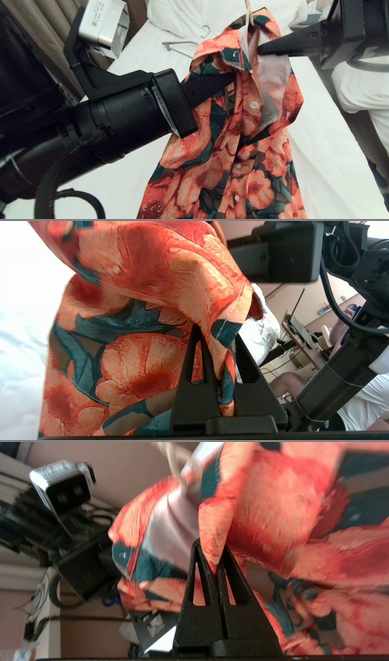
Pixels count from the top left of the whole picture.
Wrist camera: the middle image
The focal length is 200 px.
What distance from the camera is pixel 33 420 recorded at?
12.86 inches

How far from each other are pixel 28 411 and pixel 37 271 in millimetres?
334

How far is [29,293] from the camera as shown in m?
0.44

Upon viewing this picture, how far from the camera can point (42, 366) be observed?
1.211ft

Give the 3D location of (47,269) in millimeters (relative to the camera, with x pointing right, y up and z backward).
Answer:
(-372, 162, -491)

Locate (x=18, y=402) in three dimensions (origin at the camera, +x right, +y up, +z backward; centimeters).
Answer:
(-29.4, -11.3, -32.7)

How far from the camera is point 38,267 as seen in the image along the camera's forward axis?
0.48m

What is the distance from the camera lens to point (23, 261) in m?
0.46

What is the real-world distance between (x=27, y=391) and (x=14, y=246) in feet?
1.19

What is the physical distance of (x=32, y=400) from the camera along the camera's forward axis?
1.107ft

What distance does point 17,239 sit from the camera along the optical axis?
19.02 inches

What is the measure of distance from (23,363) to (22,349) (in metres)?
0.03

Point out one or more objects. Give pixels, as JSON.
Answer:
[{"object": "seated person", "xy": [358, 404]}]

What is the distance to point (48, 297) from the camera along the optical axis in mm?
460

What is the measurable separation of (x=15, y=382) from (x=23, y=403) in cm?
4.0
